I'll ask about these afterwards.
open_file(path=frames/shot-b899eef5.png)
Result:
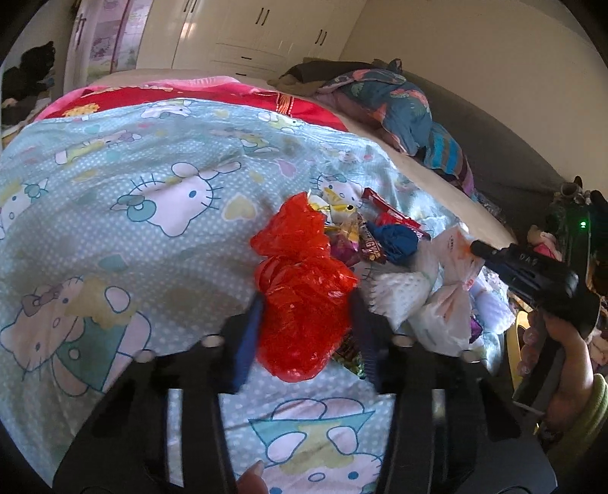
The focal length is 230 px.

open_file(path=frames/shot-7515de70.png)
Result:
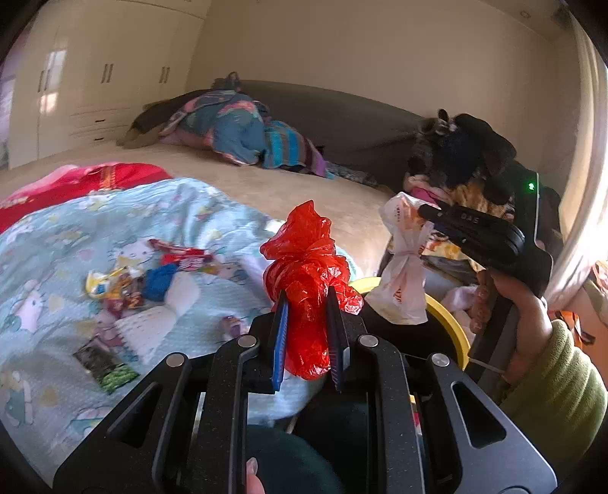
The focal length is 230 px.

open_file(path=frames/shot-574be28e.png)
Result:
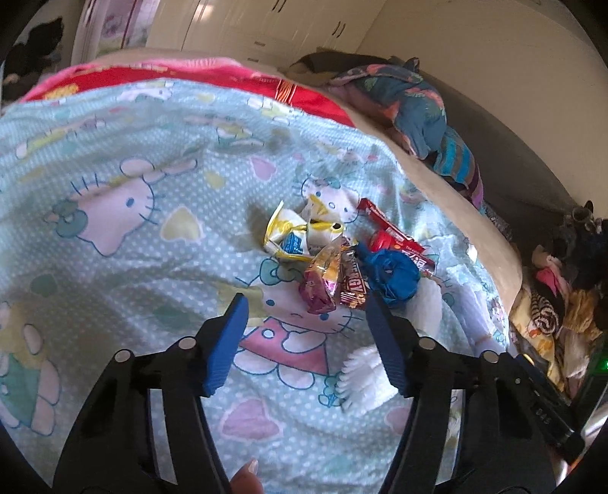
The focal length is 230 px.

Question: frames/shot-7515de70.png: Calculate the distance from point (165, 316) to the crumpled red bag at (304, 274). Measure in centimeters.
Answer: Around 19.9 cm.

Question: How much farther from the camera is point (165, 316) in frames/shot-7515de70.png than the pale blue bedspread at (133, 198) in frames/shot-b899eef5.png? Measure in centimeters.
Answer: 5.1 cm.

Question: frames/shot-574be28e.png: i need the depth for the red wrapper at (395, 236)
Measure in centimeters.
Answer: Around 28.2 cm.

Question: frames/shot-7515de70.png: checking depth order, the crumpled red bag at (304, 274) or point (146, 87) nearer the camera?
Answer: The crumpled red bag at (304, 274).

